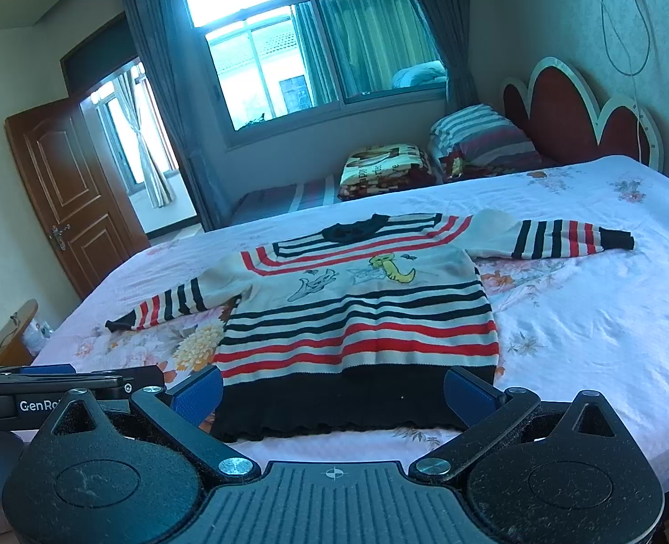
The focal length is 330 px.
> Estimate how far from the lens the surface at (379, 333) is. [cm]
44.7
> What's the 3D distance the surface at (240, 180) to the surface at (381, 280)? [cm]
206.8
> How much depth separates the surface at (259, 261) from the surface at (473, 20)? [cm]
93.0
